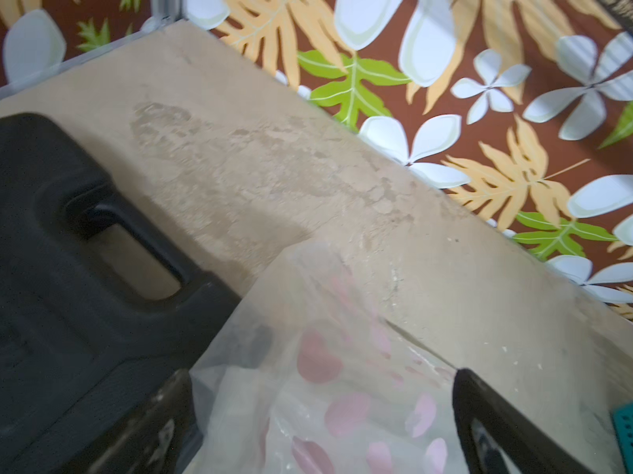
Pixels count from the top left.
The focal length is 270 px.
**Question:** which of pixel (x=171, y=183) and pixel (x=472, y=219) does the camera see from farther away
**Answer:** pixel (x=472, y=219)

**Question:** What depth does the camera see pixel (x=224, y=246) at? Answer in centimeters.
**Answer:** 27.1

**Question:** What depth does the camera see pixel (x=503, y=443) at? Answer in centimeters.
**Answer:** 6.9

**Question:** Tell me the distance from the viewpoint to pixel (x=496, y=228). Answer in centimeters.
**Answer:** 55.9

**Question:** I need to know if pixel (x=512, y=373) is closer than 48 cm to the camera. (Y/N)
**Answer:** Y

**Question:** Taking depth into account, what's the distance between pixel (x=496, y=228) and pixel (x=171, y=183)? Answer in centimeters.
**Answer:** 60.7

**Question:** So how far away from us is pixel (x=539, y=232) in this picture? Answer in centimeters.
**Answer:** 53.5

